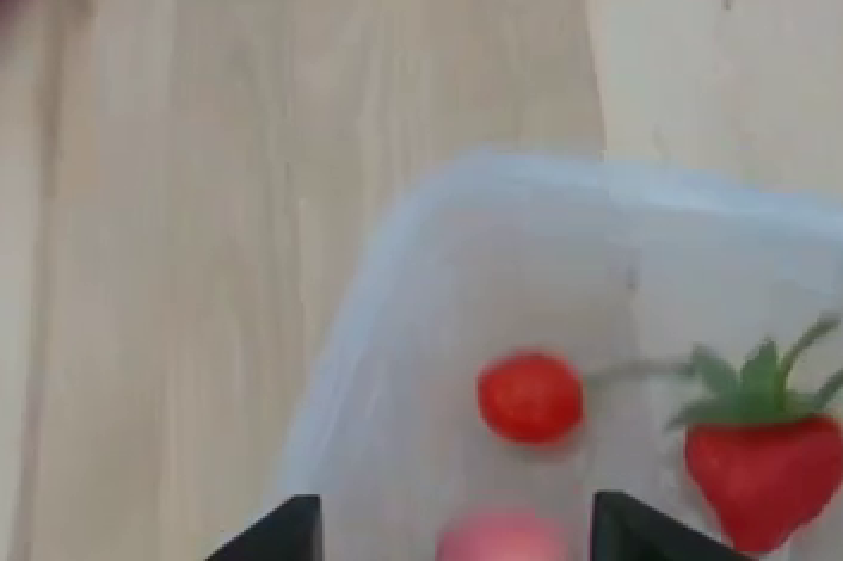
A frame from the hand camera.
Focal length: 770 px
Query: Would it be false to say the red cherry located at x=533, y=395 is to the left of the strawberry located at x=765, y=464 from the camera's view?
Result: No
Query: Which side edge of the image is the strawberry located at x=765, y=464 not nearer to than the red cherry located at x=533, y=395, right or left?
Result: Left
